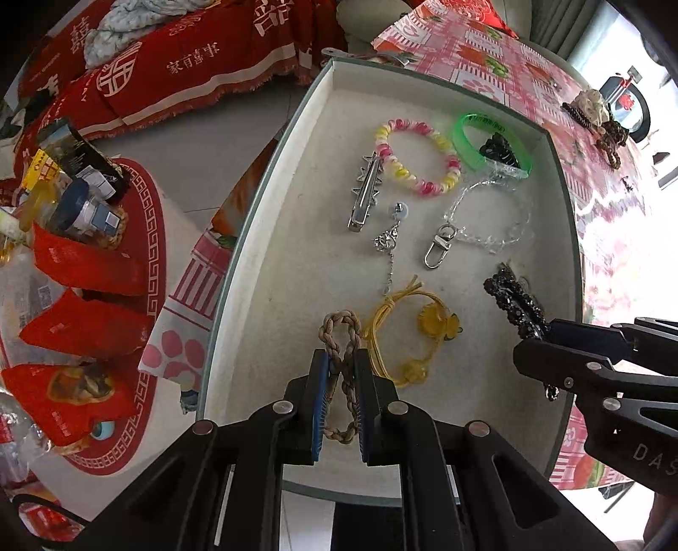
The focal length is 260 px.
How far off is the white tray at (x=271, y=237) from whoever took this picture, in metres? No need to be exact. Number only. 0.15
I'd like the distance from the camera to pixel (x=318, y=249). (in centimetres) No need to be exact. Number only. 15
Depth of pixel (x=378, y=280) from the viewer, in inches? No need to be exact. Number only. 6
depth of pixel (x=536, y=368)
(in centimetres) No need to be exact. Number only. 9
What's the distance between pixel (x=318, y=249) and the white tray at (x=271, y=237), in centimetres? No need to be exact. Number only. 3
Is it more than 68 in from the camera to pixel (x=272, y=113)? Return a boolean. False
